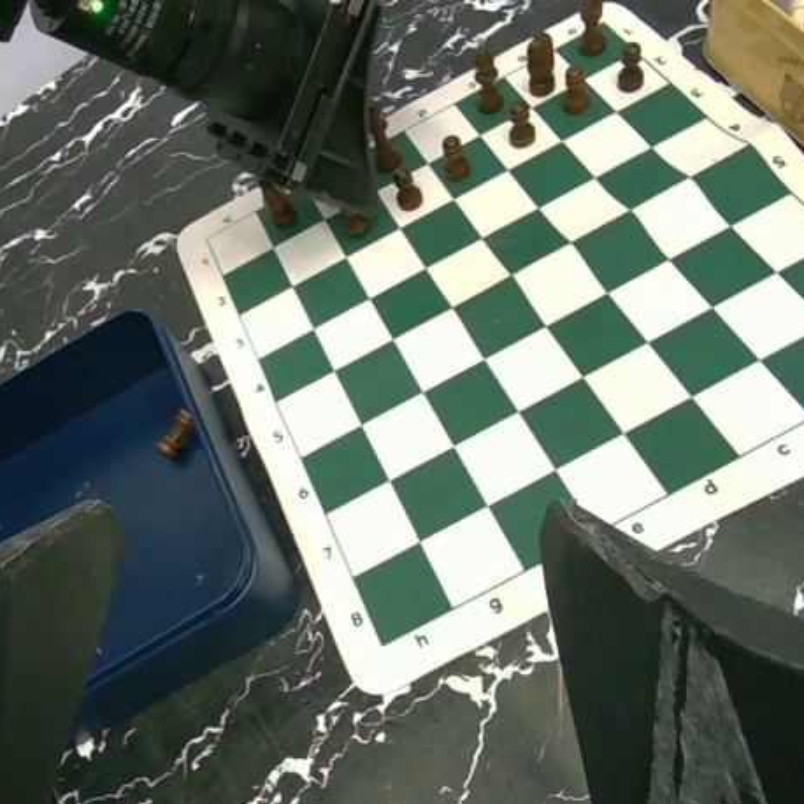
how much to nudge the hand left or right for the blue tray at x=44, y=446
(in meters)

left 0.184 m

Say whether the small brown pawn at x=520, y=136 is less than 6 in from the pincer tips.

no

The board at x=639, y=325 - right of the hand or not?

yes

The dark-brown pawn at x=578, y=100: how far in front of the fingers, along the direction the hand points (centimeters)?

about 36.5 cm

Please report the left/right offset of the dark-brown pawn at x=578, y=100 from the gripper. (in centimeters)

right 14.3 cm

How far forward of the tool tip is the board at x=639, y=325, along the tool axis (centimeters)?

about 20.6 cm

